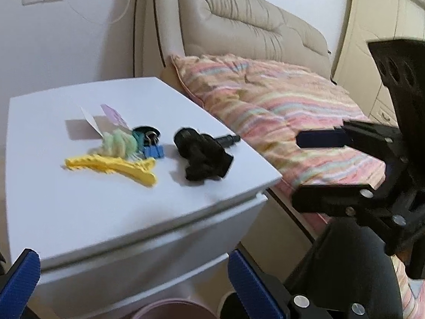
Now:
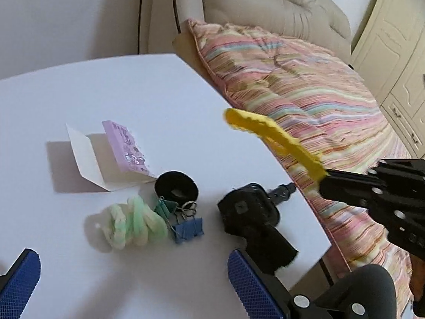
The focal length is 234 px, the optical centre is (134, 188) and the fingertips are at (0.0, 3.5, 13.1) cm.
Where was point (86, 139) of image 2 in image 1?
[92, 116]
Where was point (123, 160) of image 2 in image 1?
[113, 120]
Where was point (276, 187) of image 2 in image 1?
[222, 136]
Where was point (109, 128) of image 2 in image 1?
[106, 108]
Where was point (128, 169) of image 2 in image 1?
[116, 124]
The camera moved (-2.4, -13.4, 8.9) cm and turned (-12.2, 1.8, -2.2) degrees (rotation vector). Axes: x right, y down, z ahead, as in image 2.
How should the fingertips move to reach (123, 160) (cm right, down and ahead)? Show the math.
Same point in image 1: (113, 120)
Lens distortion: small
Without the rotation = (113, 120) rotated by (12.2, -1.8, 2.2) degrees = (107, 60)
Shift in y = 60 - 160 = -100 px
Pixels from centre = 60 - 188 = -128 px
Depth = (focal length · move down - pixels from centre · move ahead) / shift = (234 · (-13.4) - (-128) · 8.9) / (-100) = (-3135.6 - (-1139.2)) / (-100) = -1996.4 / (-100) = 20.0 cm
Right of the camera = (x - centre x) · depth / focal length = (123 - 134) · 20.0 / 234 = -0.9 cm
Down from the camera = (y - centre y) · depth / focal length = (160 - 188) · 20.0 / 234 = -2.4 cm
Offset = (right, down, depth) - fingertips = (-0.9, -2.4, 20.0) - (0.0, 3.5, 13.1) = (-0.9, -5.9, 6.9) cm
Between the fingers? no
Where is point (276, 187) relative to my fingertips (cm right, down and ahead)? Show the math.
Same point in image 1: (222, 136)
Lens distortion: noticeable, but triangulation still works here
Without the rotation = (222, 136) rotated by (12.2, -1.8, 2.2) degrees = (223, 85)
Shift in y = 85 - 187 = -102 px
Pixels from centre = 85 - 188 = -103 px
Depth = (focal length · move down - pixels from centre · move ahead) / shift = (234 · (-13.4) - (-103) · 8.9) / (-102) = (-3135.6 - (-916.7)) / (-102) = -2218.9 / (-102) = 21.8 cm
Right of the camera ≈ 15.2 cm
Down from the camera ≈ -0.1 cm
Offset = (right, down, depth) - fingertips = (15.2, -0.1, 21.8) - (0.0, 3.5, 13.1) = (15.2, -3.6, 8.7) cm
Between the fingers? no
